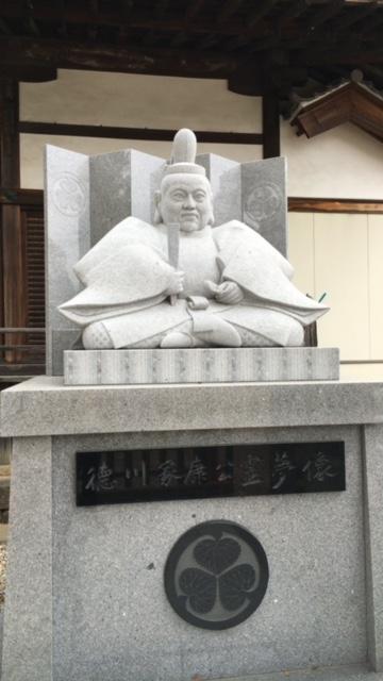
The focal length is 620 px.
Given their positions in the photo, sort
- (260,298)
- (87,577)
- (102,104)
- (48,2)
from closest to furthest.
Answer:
1. (87,577)
2. (260,298)
3. (48,2)
4. (102,104)

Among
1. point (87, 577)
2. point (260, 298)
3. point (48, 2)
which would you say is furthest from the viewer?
point (48, 2)

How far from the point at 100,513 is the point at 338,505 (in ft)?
3.43

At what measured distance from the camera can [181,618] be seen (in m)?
2.58

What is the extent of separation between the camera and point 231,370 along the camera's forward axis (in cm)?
285

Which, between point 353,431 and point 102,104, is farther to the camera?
point 102,104

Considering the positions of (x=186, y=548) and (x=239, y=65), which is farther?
(x=239, y=65)

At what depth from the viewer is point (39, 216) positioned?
6.36 meters

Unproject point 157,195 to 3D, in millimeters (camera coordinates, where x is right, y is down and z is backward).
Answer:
(-185, -801, -3416)

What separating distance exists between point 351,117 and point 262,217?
331 cm

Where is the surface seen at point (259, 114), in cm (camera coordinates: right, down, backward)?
(73, -246, -673)

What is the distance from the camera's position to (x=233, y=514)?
8.70 ft

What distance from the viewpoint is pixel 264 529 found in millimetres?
2672

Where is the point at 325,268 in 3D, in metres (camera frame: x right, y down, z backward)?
(1.47, -0.79, -6.83)

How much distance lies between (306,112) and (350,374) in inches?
111

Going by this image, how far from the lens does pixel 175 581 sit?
8.46ft

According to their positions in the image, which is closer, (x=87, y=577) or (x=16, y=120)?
(x=87, y=577)

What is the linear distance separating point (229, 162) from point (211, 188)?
55cm

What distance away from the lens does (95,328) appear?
111 inches

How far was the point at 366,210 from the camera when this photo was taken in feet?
22.6

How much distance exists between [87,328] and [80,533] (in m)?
0.91

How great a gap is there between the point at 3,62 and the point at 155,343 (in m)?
4.52

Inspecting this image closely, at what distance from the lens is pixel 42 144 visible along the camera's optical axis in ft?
20.7
